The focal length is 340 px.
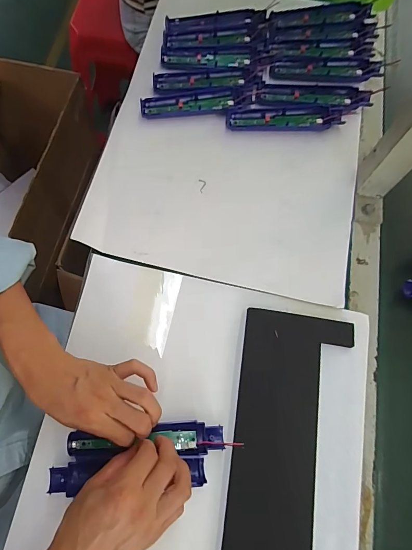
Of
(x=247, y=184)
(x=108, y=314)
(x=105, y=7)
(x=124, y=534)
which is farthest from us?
(x=105, y=7)

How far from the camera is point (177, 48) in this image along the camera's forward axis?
1.993 ft

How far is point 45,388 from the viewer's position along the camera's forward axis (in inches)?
11.67

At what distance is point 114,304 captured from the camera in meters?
0.431

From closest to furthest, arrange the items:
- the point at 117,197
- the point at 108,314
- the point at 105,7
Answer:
the point at 108,314 < the point at 117,197 < the point at 105,7

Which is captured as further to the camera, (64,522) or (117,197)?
(117,197)

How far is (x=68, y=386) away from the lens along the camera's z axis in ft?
0.984

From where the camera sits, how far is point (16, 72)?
89.5 cm

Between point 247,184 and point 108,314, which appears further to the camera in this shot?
point 247,184

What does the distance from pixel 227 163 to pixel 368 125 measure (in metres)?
0.246

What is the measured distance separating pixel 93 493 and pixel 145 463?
5.3 cm

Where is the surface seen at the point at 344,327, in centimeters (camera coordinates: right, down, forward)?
(16.7, 7.3, 45.3)

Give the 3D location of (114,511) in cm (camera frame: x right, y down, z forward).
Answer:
(-7.9, 20.2, 25.2)

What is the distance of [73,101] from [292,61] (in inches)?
22.65

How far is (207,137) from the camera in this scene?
55.1 centimetres

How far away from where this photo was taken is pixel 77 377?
308 millimetres

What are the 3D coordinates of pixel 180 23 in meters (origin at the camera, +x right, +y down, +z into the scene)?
(-0.055, -0.410, 0.628)

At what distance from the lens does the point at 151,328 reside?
0.431 metres

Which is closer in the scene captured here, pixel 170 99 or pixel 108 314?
pixel 108 314

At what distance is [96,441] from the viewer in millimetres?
346

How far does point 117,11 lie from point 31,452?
3.706 ft

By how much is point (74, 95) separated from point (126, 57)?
30.8 centimetres

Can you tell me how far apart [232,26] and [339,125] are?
0.256 m
